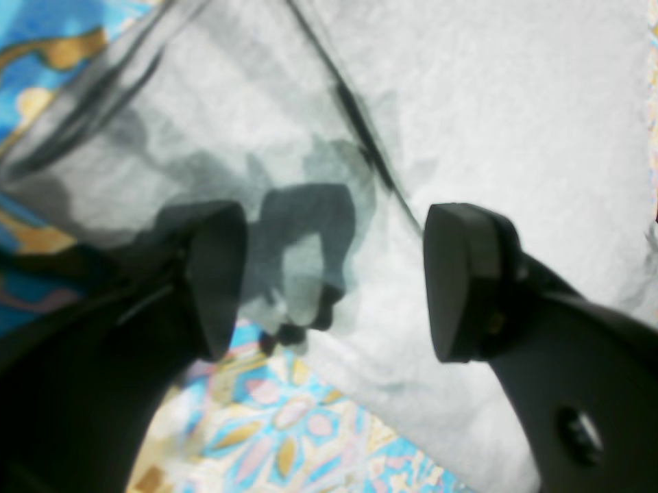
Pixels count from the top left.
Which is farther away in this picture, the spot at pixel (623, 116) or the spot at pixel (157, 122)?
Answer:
The spot at pixel (623, 116)
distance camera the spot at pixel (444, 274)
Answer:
0.092 meters
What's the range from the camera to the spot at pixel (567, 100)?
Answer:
0.241 meters
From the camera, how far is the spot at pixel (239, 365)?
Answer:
0.135 meters
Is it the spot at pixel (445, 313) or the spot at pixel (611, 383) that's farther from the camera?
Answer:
The spot at pixel (445, 313)
